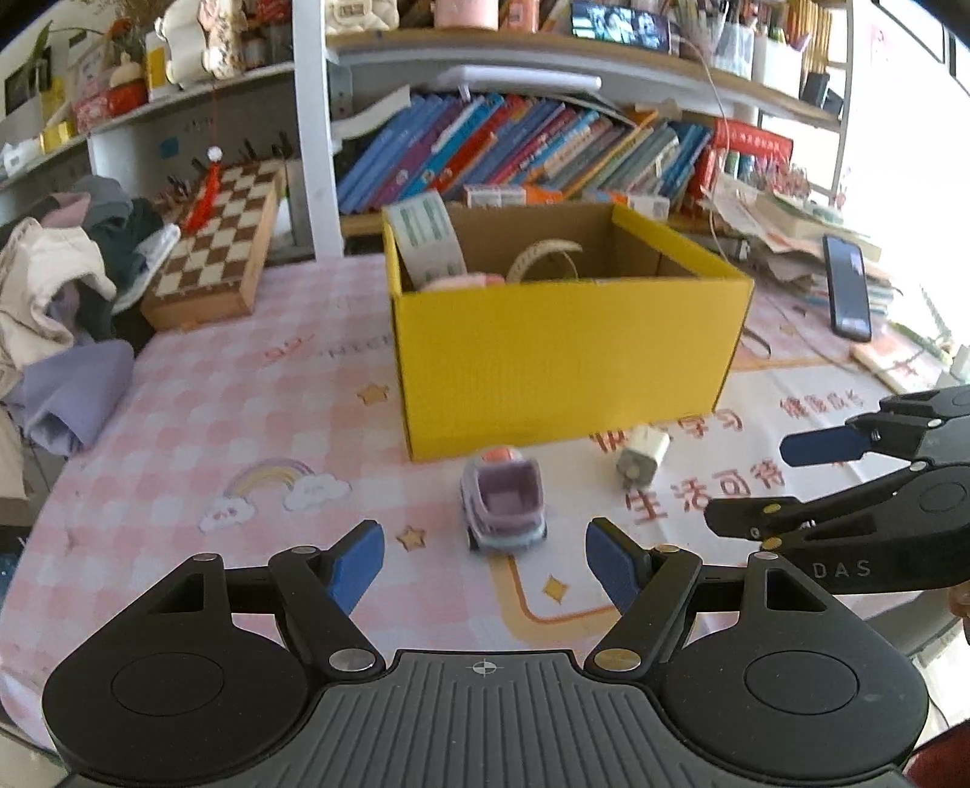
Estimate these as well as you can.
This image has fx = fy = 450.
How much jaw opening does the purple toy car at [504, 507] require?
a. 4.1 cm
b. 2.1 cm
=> a.
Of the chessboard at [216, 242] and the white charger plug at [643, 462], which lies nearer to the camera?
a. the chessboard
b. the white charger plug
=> b.
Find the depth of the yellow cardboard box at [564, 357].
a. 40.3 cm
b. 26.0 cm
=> b.
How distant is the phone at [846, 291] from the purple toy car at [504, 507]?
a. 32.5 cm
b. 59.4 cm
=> b.
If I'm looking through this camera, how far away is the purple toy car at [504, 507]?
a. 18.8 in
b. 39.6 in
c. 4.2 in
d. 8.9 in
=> d.
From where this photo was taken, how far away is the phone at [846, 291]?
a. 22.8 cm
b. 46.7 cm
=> b.
